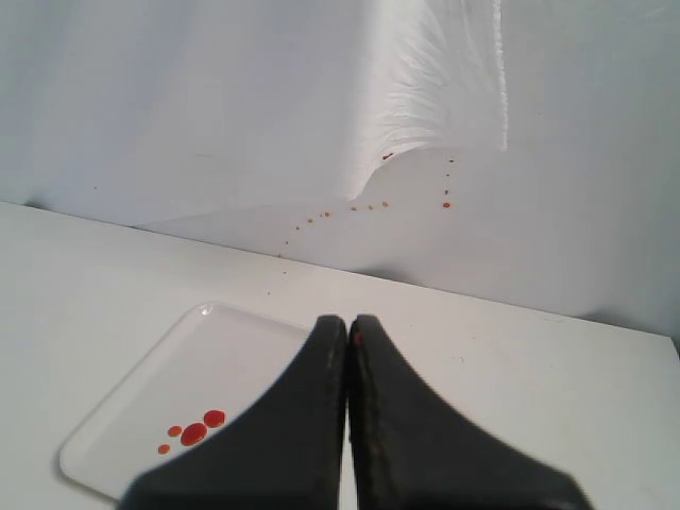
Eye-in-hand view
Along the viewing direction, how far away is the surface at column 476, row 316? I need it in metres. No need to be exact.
0.73 m
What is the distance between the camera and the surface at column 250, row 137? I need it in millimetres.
691 mm
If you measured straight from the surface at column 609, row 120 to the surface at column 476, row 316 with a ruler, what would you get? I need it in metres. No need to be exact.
0.30 m
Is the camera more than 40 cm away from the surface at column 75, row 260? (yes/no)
yes
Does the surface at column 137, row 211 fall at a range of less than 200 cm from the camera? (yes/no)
yes
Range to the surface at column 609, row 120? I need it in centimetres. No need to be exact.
59 cm
